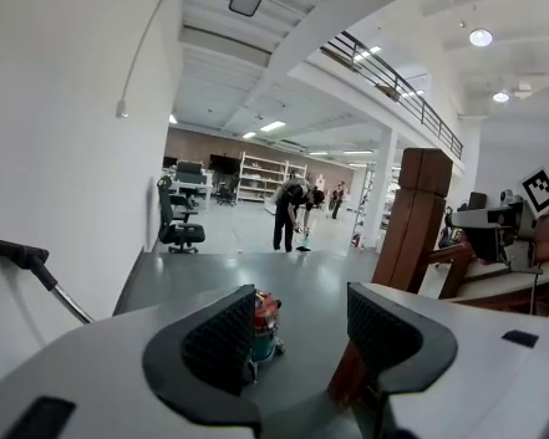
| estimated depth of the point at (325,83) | 2.253 m |
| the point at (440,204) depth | 0.515 m |
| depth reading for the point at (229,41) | 1.724 m |
